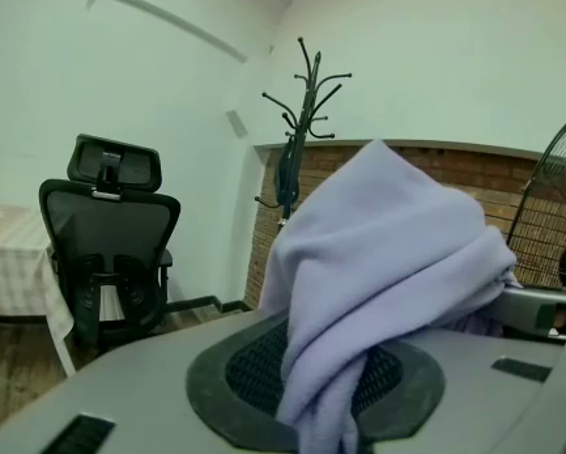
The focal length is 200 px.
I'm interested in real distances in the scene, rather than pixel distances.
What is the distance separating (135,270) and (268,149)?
4.048 feet

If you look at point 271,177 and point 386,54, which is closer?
point 386,54

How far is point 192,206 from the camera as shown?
4.577ft

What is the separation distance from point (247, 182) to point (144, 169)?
931 mm

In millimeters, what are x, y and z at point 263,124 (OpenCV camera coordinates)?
(-157, -760, 1364)

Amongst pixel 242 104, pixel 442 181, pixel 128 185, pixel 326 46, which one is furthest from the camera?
pixel 242 104

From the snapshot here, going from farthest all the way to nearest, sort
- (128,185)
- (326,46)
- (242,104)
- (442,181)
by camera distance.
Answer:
1. (242,104)
2. (326,46)
3. (442,181)
4. (128,185)

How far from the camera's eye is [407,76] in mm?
647

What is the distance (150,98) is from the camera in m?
1.009

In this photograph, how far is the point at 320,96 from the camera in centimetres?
98.8

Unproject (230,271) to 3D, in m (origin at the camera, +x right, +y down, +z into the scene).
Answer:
(-0.423, 0.360, 1.574)

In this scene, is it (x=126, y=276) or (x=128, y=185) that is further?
(x=126, y=276)

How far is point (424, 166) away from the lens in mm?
748

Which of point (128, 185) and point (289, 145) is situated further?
point (289, 145)

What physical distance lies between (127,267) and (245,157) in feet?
3.483

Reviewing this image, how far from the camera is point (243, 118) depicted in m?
1.362

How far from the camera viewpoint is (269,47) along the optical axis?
135.0 cm

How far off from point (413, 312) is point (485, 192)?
93.0 cm

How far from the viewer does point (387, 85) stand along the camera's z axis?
0.718 metres

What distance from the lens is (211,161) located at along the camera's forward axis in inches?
55.02

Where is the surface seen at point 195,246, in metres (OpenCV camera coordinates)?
(-0.673, 0.155, 1.473)

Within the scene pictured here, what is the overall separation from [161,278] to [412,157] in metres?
1.453

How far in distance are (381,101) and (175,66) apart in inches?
52.31
